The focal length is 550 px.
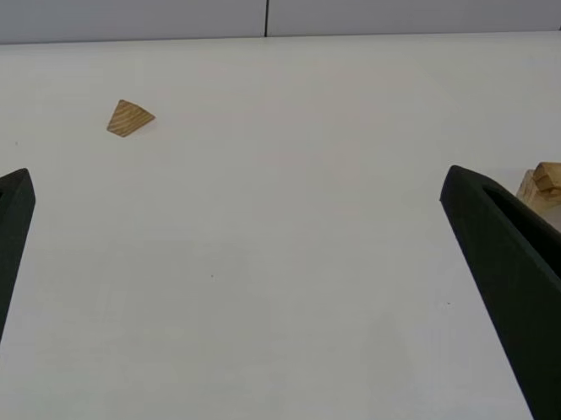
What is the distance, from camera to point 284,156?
19.98 inches

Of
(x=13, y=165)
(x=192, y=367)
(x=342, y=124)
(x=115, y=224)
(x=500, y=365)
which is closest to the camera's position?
(x=192, y=367)

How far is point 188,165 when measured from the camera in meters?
0.485

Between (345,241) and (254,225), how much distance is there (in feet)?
0.230

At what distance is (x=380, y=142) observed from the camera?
0.537m

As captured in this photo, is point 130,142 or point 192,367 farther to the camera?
point 130,142

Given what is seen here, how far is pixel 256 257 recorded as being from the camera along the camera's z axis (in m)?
0.402

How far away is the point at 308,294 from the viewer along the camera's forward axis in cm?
38.1

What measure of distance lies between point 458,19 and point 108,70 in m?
0.458

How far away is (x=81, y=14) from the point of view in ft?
2.179

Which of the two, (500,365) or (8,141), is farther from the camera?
(8,141)

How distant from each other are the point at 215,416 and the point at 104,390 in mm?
67

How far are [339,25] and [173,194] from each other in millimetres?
394

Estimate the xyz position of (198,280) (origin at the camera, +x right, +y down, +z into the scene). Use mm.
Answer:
(-58, 50, 381)

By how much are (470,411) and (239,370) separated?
0.132m

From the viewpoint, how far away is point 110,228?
413 mm

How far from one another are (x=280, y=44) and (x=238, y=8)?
69 mm

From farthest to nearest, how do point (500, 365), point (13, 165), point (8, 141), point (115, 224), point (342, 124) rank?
point (342, 124)
point (8, 141)
point (13, 165)
point (115, 224)
point (500, 365)

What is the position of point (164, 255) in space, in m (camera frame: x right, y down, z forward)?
(-0.087, 0.034, 0.397)

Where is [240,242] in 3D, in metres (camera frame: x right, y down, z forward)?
(-0.032, 0.025, 0.413)

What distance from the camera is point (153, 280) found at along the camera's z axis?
37.6cm

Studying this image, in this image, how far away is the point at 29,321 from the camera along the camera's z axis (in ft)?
1.111
